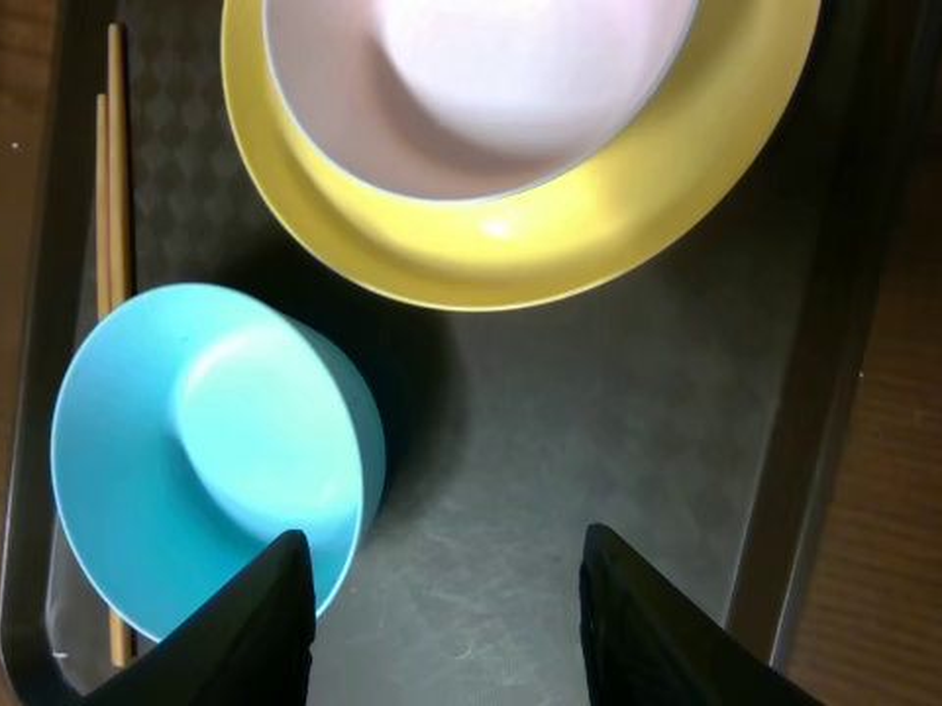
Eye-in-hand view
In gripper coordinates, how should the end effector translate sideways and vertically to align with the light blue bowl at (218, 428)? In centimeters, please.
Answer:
Left: 8.5 centimeters, then down: 6.1 centimeters
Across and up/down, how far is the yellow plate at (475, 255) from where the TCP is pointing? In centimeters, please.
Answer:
Right: 1.3 centimeters, then up: 1.2 centimeters
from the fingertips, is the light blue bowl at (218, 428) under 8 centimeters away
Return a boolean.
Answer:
False
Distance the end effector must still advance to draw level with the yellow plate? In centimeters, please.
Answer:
13.4 centimeters
